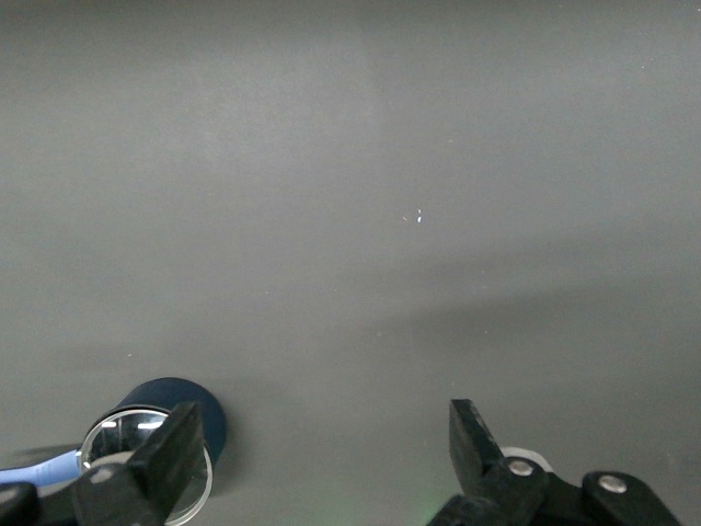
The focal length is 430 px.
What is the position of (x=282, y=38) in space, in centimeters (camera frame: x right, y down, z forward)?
(-8.6, -27.2, 50.2)

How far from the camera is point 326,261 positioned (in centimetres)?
56.3

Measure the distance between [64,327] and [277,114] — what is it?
41.8cm

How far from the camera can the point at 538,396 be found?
605mm

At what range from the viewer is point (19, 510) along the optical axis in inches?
3.68

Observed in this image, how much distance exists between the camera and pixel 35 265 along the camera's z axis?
567 millimetres

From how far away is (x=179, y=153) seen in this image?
533 millimetres

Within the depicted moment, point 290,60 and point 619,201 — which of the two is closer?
point 290,60

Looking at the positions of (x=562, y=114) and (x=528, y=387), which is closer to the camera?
(x=562, y=114)

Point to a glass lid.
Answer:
(114, 439)

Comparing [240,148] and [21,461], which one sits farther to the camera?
[21,461]

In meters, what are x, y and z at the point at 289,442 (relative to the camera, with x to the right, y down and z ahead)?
(-0.095, 0.258, 0.625)

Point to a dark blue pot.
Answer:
(175,400)

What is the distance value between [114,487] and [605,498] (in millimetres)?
112

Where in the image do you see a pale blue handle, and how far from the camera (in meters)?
(38, 469), 0.565 meters

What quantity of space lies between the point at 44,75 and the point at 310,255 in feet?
1.282

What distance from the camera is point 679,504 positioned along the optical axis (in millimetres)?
643

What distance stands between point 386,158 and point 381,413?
35.7cm

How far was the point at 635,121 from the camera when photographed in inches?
20.34

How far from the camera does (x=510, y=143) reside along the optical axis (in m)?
0.525
